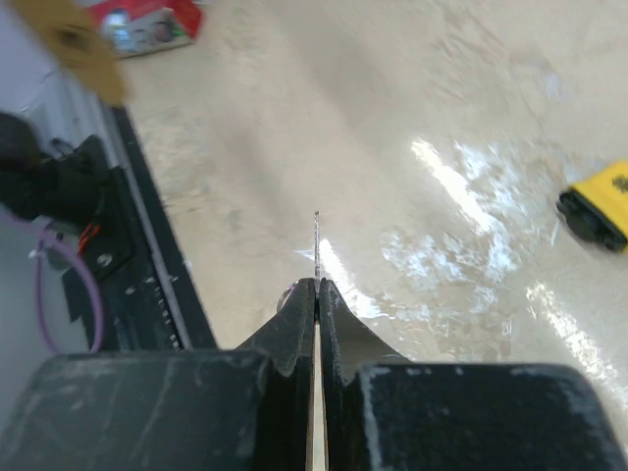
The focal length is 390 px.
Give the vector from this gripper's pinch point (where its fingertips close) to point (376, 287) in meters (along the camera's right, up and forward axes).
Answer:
(0.044, -0.018, 0.151)

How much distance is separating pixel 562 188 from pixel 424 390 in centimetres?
27.9

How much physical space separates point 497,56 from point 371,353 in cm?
30.6

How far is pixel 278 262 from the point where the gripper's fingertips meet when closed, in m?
0.20

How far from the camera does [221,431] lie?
0.099 feet

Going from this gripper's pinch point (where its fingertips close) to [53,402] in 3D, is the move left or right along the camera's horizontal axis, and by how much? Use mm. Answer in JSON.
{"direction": "left", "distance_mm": 21}

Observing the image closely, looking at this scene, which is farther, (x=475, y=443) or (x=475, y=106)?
(x=475, y=106)

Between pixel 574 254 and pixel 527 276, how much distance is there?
0.03 m

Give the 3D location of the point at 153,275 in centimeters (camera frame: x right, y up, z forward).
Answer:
(-17.7, -3.5, 40.4)

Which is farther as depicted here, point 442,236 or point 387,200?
point 387,200

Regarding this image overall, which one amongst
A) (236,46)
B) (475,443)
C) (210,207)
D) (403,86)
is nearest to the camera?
(475,443)

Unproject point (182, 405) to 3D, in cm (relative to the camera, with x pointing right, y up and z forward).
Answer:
(-1.1, -1.3, 3.1)

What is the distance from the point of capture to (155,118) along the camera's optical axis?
467mm

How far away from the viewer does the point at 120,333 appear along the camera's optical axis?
0.40 metres

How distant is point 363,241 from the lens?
12.34 inches

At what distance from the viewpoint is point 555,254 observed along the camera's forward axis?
0.25 meters

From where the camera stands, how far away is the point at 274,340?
0.283 feet

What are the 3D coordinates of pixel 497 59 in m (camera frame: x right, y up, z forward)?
(0.138, 0.143, 0.300)

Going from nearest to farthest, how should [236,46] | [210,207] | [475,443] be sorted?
[475,443]
[210,207]
[236,46]

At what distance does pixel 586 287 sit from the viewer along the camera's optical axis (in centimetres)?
24.1

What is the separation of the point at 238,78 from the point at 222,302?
9.58 inches

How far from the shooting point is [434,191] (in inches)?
11.72

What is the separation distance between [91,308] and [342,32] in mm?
394

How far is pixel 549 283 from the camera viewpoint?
250 mm

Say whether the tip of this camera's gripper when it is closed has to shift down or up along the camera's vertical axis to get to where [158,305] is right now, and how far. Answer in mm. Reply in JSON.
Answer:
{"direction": "down", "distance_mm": 47}

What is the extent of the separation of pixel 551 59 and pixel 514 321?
0.637 feet

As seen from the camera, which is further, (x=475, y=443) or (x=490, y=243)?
(x=490, y=243)
